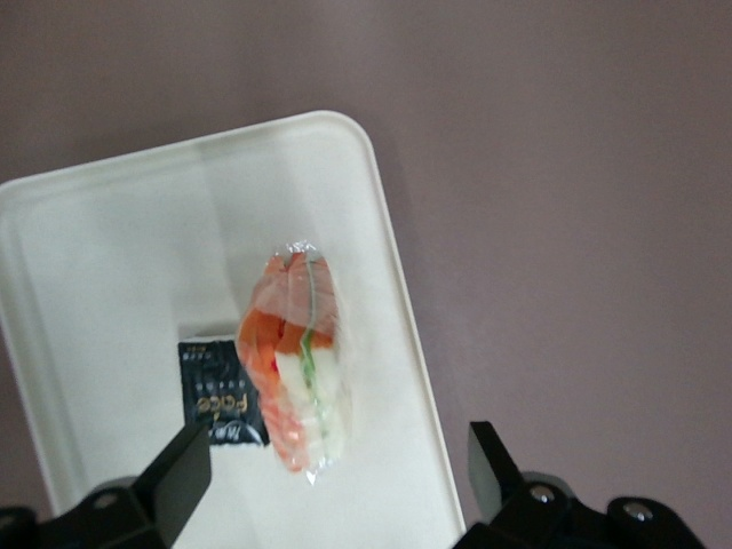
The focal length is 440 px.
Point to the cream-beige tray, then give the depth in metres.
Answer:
[116,262], 0.298 metres

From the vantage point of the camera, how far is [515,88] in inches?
12.47

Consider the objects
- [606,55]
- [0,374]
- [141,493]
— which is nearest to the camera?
[141,493]

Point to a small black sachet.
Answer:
(216, 398)

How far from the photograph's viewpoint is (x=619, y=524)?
87 mm

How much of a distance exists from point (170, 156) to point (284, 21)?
122 mm

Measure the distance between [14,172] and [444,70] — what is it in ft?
0.992

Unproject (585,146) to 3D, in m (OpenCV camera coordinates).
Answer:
(0.157, -0.094, 0.322)

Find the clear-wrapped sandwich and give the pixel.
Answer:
(294, 355)

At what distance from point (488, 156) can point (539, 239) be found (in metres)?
0.071

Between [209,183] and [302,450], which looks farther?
[209,183]

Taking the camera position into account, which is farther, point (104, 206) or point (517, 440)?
point (517, 440)

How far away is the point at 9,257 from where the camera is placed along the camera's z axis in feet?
0.959

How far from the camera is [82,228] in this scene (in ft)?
0.972

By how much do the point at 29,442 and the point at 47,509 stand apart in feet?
0.158

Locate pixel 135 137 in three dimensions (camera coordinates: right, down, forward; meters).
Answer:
(-0.160, -0.094, 0.298)

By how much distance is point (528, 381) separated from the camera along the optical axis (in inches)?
12.73

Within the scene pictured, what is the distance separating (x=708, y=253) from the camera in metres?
0.332

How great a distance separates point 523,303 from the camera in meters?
0.322

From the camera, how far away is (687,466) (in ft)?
1.097
